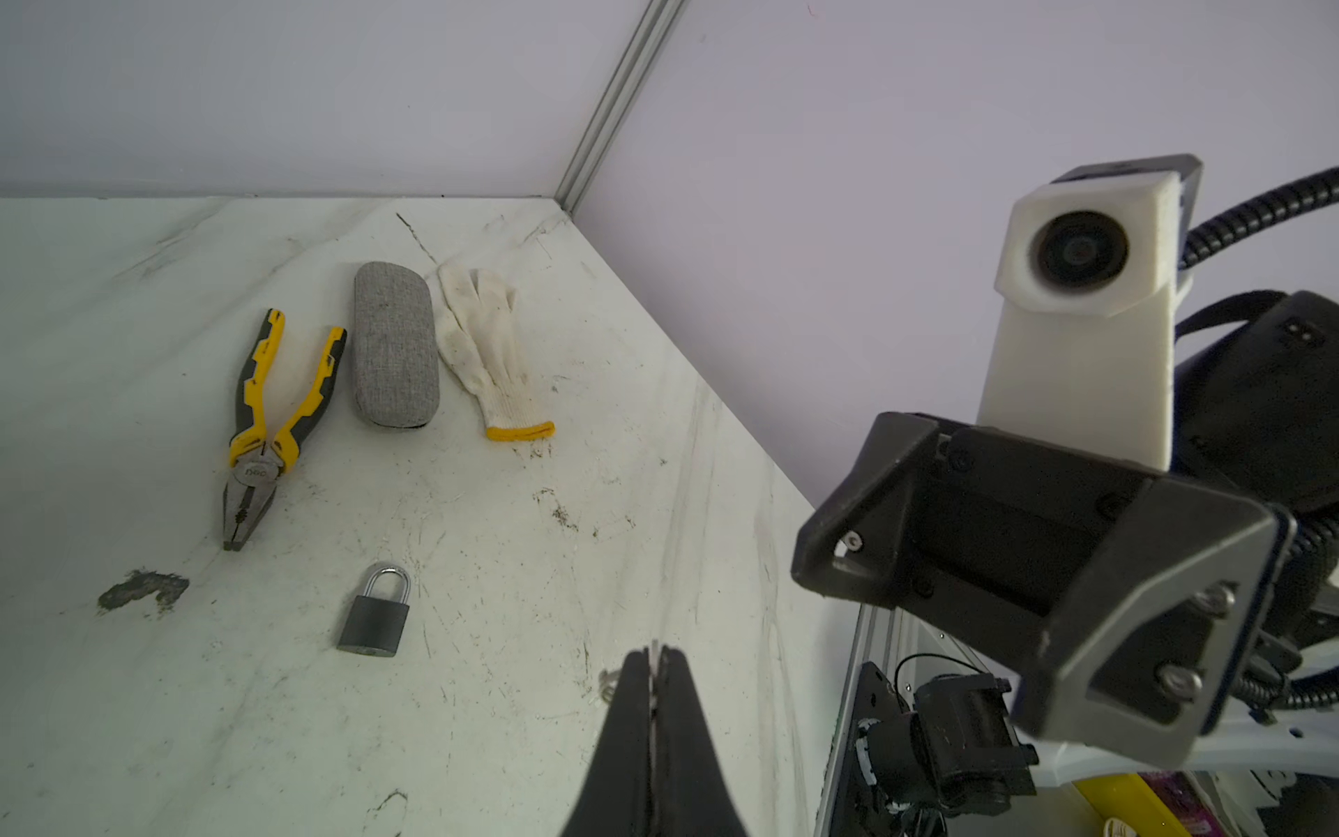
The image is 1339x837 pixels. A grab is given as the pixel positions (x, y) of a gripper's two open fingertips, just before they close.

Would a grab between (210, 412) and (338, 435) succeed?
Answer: Yes

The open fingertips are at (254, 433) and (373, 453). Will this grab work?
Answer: No

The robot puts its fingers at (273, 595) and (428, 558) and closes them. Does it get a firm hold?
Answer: No

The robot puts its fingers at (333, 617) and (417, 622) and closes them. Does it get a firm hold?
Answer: Yes

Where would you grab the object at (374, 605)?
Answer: [[329, 603], [425, 614]]

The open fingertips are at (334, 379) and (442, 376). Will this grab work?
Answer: Yes

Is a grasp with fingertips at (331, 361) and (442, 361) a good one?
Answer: Yes

